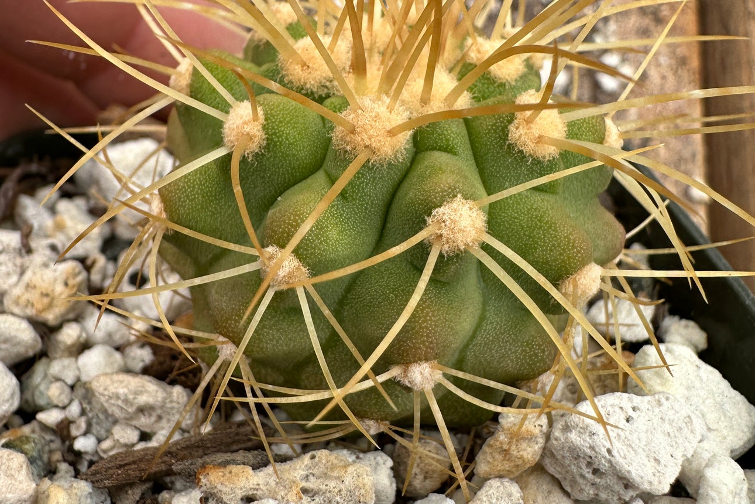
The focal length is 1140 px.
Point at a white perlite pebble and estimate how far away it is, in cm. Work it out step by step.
Location: (622, 446)
Edge pixels: (543, 465), (703, 426)
Size in the image = sqrt((703 - 543)^2 + (465 - 426)^2) = 165 px
Physical size: about 1.3 cm
Distance = focal length * physical size / size in the image = 1140 * 1.3 / 165 = 9.0 cm
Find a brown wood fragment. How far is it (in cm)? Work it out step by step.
Location: (171, 456)
Edge pixels: (88, 479), (254, 432)
Size in the image = sqrt((254 - 88)^2 + (479 - 432)^2) = 173 px
Physical size: about 1.4 cm
Distance = focal length * physical size / size in the image = 1140 * 1.4 / 173 = 9.2 cm
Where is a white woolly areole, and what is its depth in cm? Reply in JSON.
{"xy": [371, 130], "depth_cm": 7.8}
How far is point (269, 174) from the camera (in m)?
0.08
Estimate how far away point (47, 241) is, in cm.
11.3
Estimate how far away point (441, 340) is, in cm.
8.0
